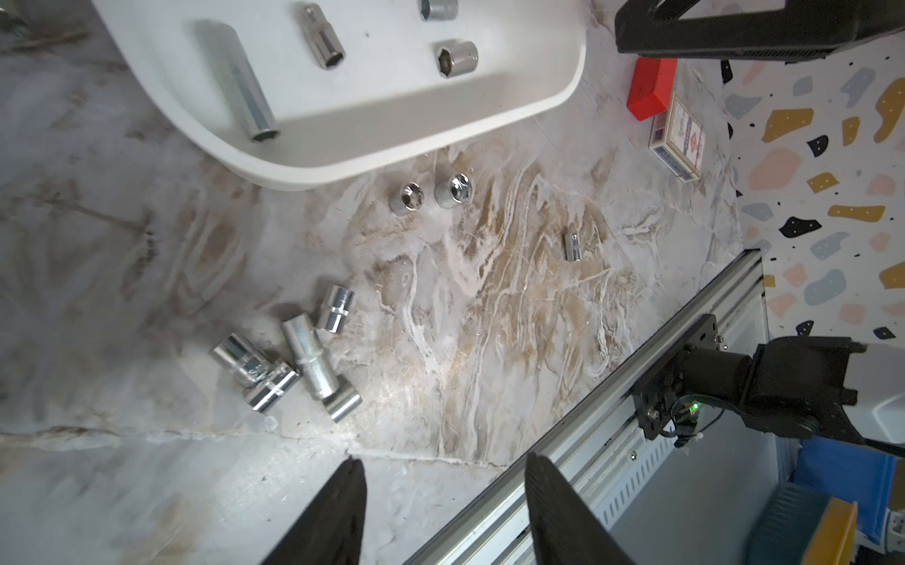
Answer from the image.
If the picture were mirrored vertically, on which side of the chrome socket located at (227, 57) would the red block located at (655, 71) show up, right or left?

Right.

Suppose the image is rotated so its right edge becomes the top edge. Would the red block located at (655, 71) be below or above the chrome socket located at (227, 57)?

Above.

